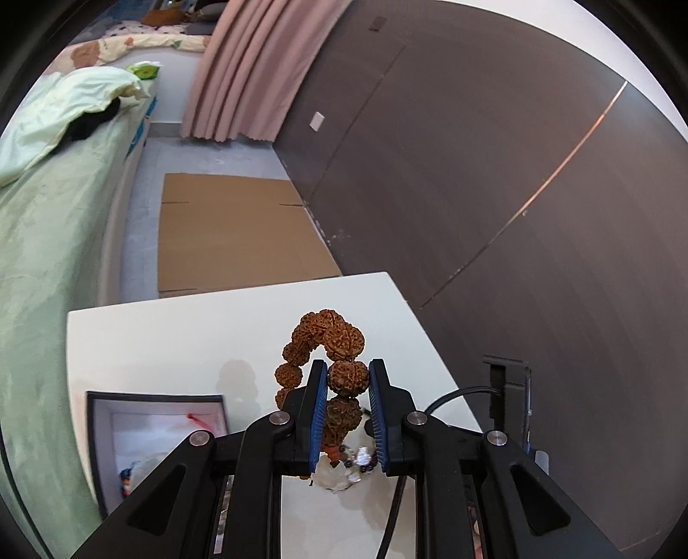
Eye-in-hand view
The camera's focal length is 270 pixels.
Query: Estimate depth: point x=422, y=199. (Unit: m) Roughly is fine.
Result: 0.73 m
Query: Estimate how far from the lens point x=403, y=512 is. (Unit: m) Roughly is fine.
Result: 0.20 m
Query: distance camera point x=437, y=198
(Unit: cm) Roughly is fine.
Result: 69 cm
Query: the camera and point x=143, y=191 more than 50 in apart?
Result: Nope
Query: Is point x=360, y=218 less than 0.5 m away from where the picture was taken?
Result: Nope
